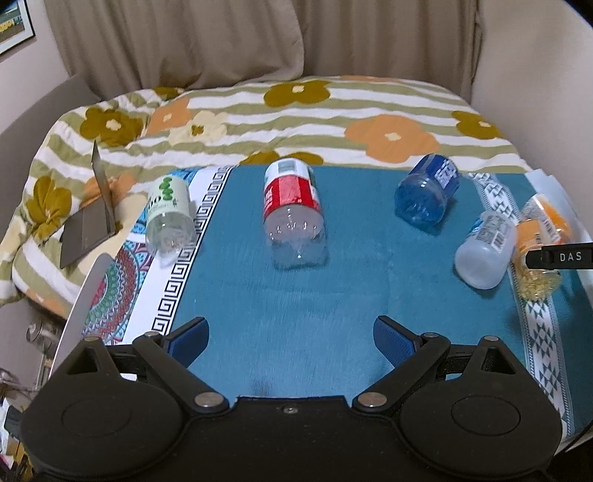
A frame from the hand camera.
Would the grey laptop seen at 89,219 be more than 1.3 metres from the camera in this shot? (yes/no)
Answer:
No
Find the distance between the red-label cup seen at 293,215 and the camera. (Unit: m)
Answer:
The picture puts the red-label cup seen at 293,215 at a depth of 0.273 metres.
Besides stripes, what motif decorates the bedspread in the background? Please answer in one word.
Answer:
Flowers
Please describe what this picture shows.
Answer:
A black two-fingered gripper is positioned over a blue surface on which several clear and coloured containers with labels are placed, with a patterned bedspread and curtains behind.
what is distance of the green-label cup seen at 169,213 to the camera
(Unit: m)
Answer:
The range from the camera to the green-label cup seen at 169,213 is 0.290 metres.
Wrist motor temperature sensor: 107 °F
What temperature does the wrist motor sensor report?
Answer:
107 °F
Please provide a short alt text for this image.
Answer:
A robotic gripper faces labelled containers on a blue surface beside a bed.
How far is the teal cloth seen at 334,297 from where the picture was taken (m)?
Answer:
The teal cloth seen at 334,297 is at a depth of 0.271 metres.
